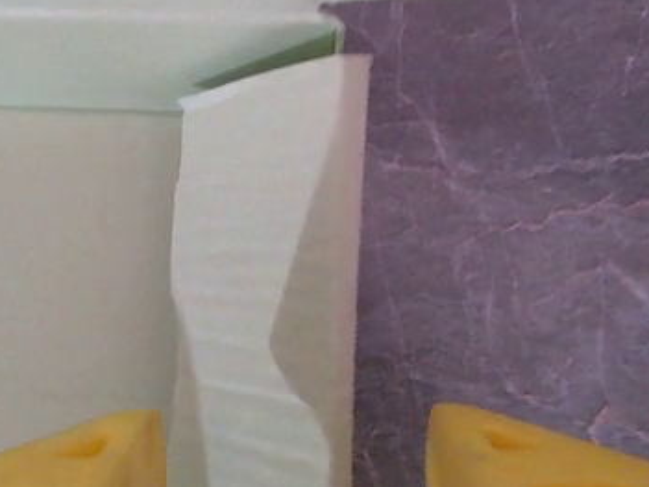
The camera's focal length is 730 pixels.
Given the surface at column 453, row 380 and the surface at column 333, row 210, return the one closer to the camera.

the surface at column 333, row 210

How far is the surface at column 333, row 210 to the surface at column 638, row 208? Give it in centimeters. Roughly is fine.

around 8 cm

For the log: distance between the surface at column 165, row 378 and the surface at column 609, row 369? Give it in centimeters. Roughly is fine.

around 9 cm

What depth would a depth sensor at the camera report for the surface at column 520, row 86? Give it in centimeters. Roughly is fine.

around 15 cm

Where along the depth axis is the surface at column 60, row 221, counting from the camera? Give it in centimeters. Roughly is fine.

around 14 cm

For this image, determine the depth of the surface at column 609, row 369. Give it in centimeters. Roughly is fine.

around 15 cm

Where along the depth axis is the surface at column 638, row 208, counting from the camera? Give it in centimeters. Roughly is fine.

around 15 cm

